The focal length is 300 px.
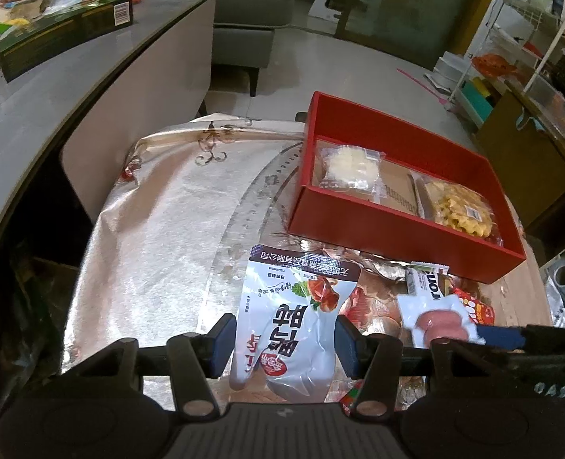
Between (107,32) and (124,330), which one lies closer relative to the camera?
(124,330)

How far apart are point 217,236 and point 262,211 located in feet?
0.183

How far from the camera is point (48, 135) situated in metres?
0.154

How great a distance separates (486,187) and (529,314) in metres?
0.200

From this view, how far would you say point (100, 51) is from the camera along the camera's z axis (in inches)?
9.28

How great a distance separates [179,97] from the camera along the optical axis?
47.5 cm

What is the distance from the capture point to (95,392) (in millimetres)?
53

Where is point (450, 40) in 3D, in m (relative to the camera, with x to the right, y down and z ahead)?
(1.042, -1.224, 1.349)

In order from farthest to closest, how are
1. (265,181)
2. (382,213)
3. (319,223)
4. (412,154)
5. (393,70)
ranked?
(393,70)
(412,154)
(265,181)
(319,223)
(382,213)

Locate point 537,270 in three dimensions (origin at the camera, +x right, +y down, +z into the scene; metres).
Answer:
(0.428, 0.058, 0.352)

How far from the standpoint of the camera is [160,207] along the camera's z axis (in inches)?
10.93

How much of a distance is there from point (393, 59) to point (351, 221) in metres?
1.701

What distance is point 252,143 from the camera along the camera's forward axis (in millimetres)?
361

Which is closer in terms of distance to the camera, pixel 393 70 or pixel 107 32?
pixel 107 32

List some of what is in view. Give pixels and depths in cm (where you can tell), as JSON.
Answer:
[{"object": "sausage pack", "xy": [438, 324], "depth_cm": 18.8}, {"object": "yellow waffle pack", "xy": [459, 209], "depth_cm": 29.8}, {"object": "pale biscuit pack", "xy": [351, 167], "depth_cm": 27.8}, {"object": "red box", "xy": [402, 219], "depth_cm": 24.6}, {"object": "grey counter", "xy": [25, 116]}, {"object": "dark green carton", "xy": [64, 36]}]

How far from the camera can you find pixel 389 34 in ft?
4.748

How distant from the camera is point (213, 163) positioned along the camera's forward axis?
327mm

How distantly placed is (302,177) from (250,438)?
0.217 metres
